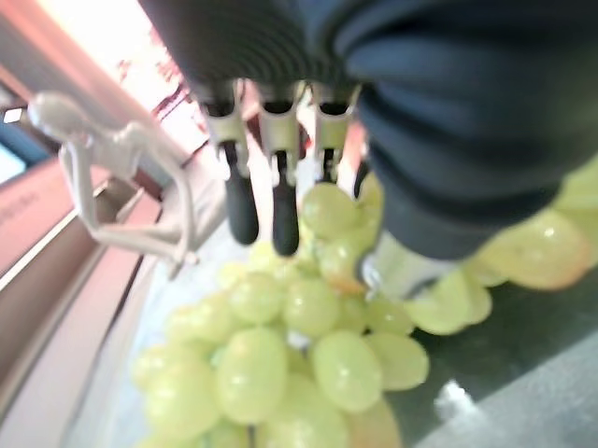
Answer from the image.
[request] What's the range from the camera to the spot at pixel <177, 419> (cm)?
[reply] 8.5 centimeters
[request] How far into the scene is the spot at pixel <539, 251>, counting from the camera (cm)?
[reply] 9.5 centimeters
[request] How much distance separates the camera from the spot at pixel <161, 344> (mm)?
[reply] 106 millimeters
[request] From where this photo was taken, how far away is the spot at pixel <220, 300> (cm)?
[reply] 11.3 centimeters
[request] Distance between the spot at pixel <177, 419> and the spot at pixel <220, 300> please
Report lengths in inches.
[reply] 1.6 inches
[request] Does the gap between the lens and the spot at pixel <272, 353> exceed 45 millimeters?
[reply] yes
